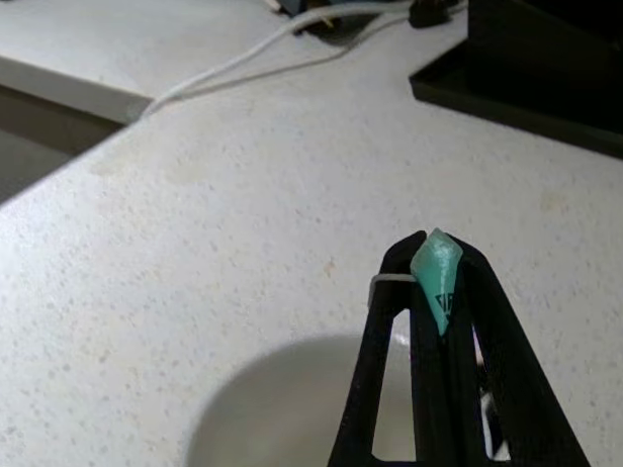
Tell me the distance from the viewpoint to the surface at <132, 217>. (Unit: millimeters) Roughly 466 mm.
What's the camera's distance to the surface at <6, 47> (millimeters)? Around 759 mm.
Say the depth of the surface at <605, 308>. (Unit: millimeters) The depth is 342 mm.
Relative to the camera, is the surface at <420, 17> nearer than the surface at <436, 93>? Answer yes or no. no
